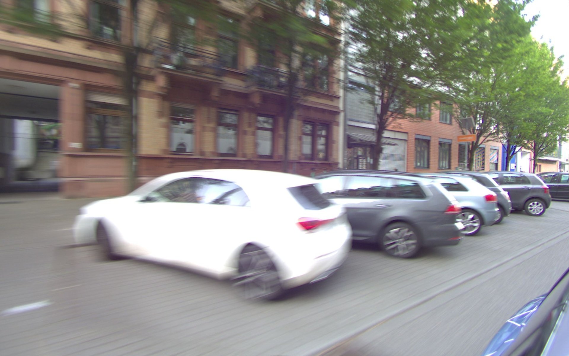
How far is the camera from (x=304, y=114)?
15639 mm

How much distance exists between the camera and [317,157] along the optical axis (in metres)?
16.3

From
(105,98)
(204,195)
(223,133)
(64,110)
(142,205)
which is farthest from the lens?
(223,133)

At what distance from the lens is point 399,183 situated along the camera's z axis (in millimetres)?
5221

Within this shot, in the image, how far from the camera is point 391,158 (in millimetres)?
22884

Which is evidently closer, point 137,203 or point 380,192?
point 137,203

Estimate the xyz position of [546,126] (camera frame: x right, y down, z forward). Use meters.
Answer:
(23.04, -4.03, 25.54)

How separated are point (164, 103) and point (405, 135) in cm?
1683

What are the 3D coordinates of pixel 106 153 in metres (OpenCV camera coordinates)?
(-6.12, -0.72, 10.32)

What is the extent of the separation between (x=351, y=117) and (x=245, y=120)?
7.85 m

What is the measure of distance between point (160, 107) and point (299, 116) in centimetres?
701

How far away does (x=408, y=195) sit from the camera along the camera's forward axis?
512 cm

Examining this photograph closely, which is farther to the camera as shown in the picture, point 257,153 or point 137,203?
point 257,153

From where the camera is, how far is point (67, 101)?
9.73 meters

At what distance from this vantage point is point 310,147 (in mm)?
19051

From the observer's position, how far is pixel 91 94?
10341mm

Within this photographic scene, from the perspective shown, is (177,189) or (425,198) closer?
(177,189)

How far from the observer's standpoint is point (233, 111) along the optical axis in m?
13.3

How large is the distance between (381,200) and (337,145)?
12.3 metres

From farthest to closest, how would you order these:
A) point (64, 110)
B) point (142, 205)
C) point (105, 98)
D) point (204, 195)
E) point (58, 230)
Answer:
point (105, 98) > point (64, 110) > point (58, 230) > point (142, 205) > point (204, 195)

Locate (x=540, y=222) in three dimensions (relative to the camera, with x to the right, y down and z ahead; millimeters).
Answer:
(7728, 1363, 8758)

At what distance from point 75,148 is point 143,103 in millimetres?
2702

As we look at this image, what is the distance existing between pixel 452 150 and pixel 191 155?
23.1 m
